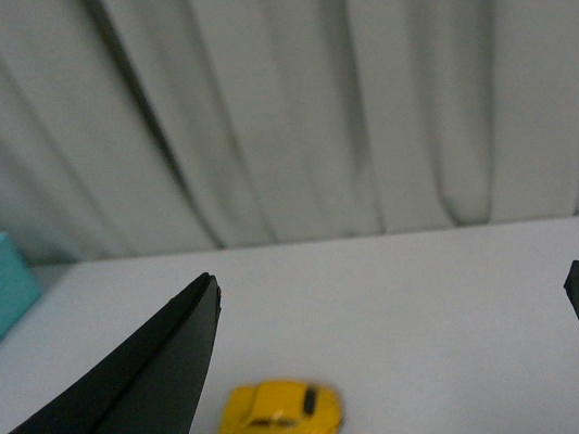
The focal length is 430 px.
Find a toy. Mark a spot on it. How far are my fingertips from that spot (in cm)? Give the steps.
Where the fingertips would meet: pixel (373, 275), depth ≈ 10.0 cm
Toy: pixel (282, 409), depth ≈ 34.4 cm
Ahead = object depth - fingertip depth = 34.4 - 10.0 = 24.4 cm
Right of the fingertips ≈ -5.3 cm
Down from the fingertips ≈ 16.2 cm
Distance = √(ahead² + right² + down²) = √(24.4² + (-5.3)² + 16.2²) = 29.8 cm
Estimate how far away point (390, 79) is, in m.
0.399
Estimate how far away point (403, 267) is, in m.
0.491
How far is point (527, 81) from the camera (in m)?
0.385
